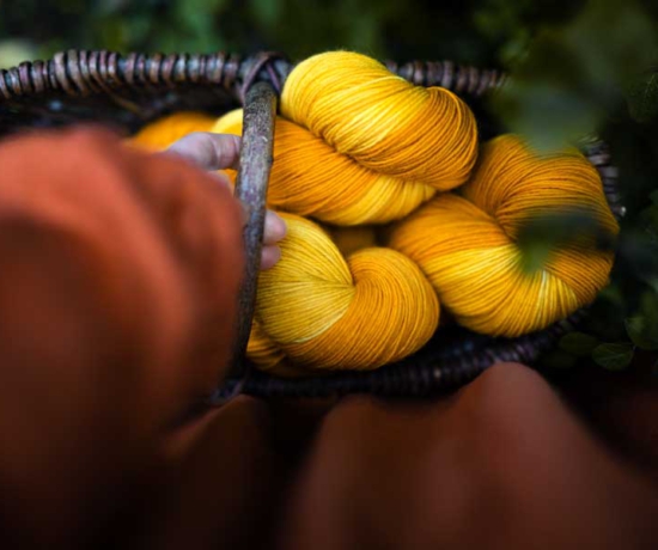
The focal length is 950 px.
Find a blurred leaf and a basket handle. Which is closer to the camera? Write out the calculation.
Blurred leaf: at (560, 234), depth ≈ 49.4 cm
Basket handle: at (254, 213), depth ≈ 67.3 cm
Compare the depths: 49.4 < 67.3
Answer: blurred leaf
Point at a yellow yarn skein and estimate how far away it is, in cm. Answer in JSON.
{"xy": [363, 142], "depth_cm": 76.4}
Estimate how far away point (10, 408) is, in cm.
48.3
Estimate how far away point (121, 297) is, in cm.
51.0
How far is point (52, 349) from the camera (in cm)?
48.7
